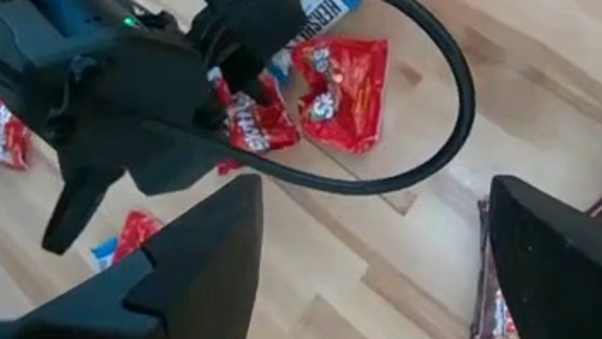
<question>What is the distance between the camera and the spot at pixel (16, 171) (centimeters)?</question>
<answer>Roughly 56.5 cm.</answer>
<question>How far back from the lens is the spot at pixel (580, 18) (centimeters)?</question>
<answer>About 32.6 cm from the camera.</answer>
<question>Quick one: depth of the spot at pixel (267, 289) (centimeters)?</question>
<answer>44.3 cm, roughly.</answer>
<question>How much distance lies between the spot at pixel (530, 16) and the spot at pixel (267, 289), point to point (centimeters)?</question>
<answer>About 27.4 cm.</answer>
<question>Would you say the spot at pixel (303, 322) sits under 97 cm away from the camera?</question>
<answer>Yes</answer>
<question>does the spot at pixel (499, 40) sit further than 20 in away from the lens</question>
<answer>No</answer>
